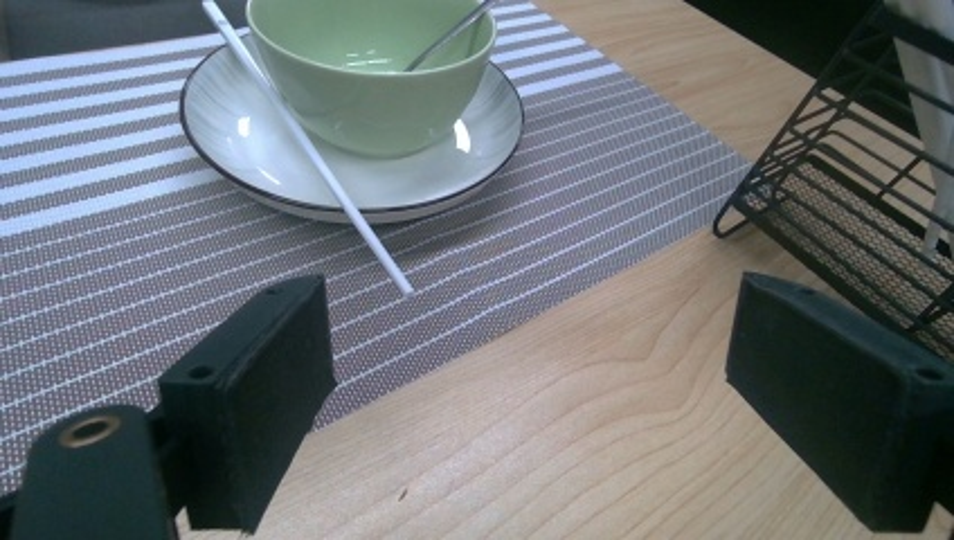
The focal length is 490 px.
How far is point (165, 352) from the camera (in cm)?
19.6
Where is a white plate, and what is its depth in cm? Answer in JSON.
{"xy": [406, 187], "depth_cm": 26.2}
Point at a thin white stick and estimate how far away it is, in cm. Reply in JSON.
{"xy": [266, 88], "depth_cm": 25.1}
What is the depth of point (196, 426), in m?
0.061
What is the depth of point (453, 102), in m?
0.240
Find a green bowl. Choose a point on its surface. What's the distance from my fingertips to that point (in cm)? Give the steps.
Where the fingertips would meet: at (519, 302), depth: about 11.4 cm
Green bowl: at (338, 46), depth: about 28.7 cm
Forward = object depth - fingertip depth = 28.7 - 11.4 = 17.3 cm
Right of the fingertips: about -9.2 cm
Down from the fingertips: about -14.0 cm
Distance = sqrt(forward^2 + right^2 + down^2) = sqrt(17.3^2 + (-9.2)^2 + (-14.0)^2) = 24.1 cm
